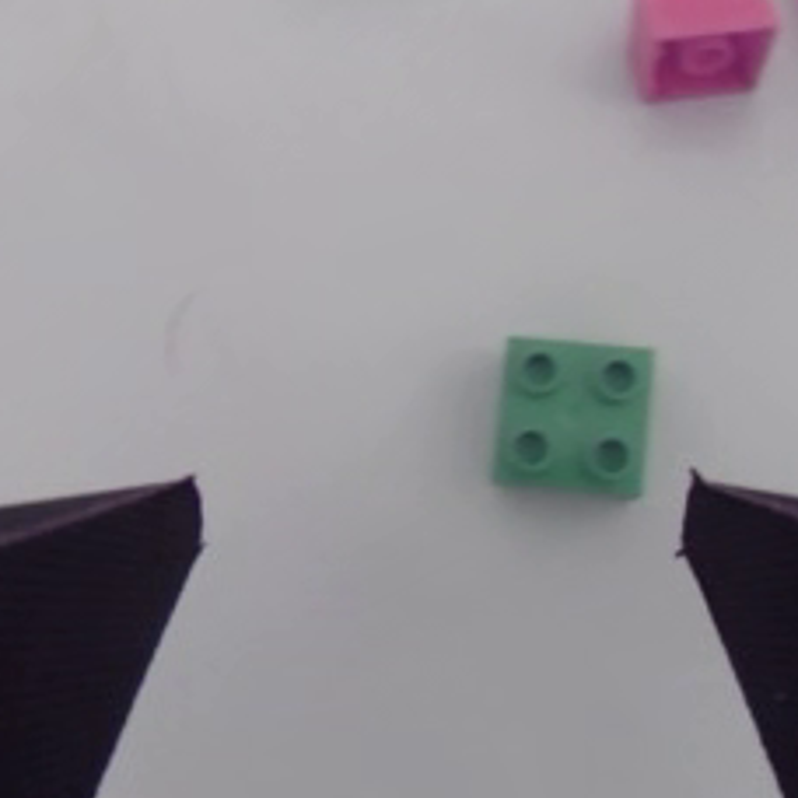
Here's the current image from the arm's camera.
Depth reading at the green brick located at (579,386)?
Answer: ~15.9 cm.
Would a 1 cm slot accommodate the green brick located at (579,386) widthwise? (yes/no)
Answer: No.
